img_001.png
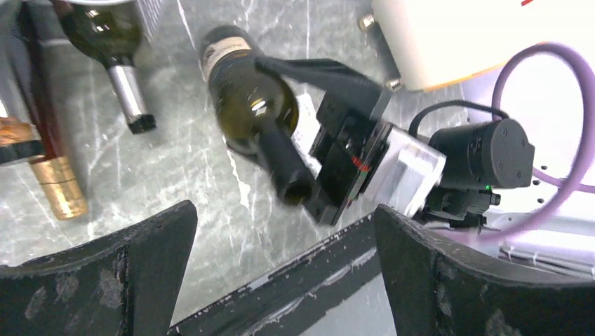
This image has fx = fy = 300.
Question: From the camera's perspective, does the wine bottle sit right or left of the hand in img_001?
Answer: left

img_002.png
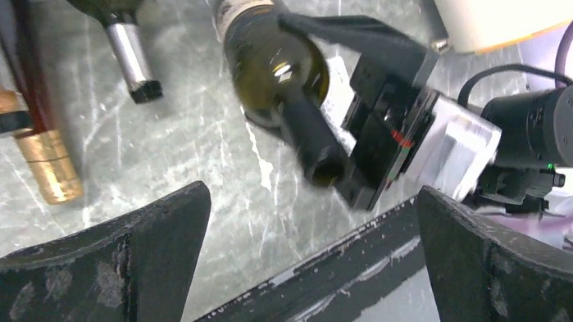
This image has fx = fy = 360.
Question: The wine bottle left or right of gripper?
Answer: left

